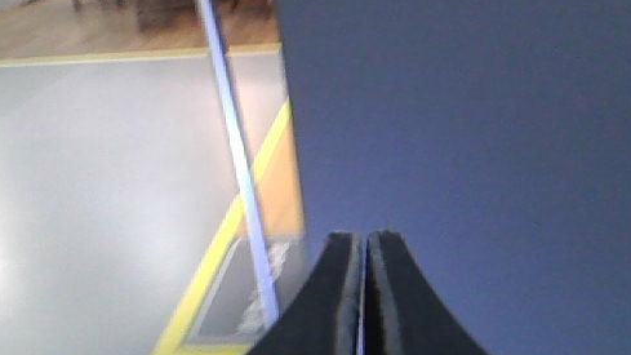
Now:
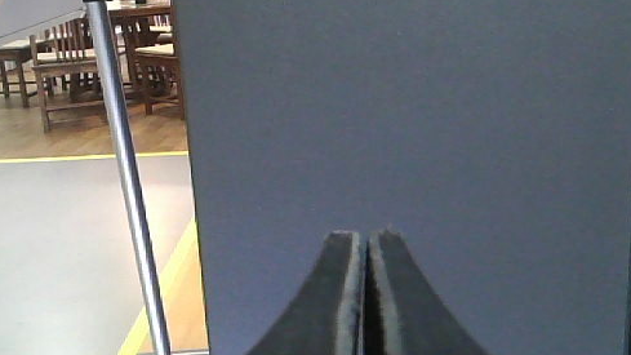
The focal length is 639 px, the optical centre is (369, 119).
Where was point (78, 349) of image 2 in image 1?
[180, 231]
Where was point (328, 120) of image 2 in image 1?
[420, 2]
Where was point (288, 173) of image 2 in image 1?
[377, 59]
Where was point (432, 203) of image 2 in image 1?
[530, 91]
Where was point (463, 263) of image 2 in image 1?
[561, 155]
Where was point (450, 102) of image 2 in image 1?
out of view
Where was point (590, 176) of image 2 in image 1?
out of view
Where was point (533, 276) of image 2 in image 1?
out of view
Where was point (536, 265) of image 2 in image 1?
out of view
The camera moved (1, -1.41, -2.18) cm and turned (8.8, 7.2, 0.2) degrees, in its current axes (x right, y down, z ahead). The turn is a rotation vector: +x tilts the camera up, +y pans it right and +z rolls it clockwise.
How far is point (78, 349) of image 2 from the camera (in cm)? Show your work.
Same point in image 1: (180, 231)
Lens distortion: small
Corrected for the turn = (180, 231) rotated by (-8.8, -7.2, -0.2) degrees = (79, 345)
Shift in y = 345 - 349 = -4 px, too small to triangulate
Depth by eye ≈ 182.8 cm
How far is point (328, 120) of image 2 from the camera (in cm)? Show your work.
Same point in image 1: (420, 2)
Lens distortion: small
Corrected for the turn = (420, 2) rotated by (-8.8, -7.2, -0.2) degrees = (339, 102)
Shift in y = 102 - 120 = -18 px
Pixels from centre = 102 - 119 = -17 px
Depth = (focal length · move down - pixels from centre · move ahead) / shift = (639 · (-1.41) - (-17) · (-2.18)) / (-18) = (-900.99 - 37.06) / (-18) = -938.05 / (-18) = 52.1 cm
